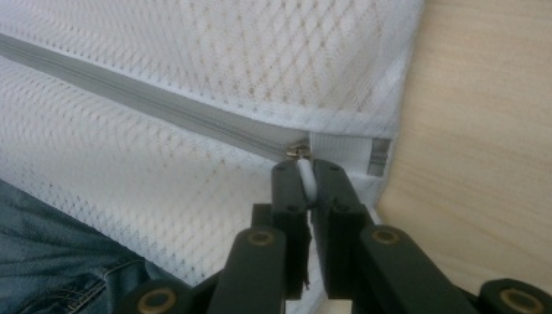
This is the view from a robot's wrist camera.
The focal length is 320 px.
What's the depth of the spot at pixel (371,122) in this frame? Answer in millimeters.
130

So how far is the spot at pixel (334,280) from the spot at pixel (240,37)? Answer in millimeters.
123

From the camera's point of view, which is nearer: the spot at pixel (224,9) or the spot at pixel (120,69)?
spot at pixel (224,9)

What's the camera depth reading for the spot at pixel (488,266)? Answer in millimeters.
124

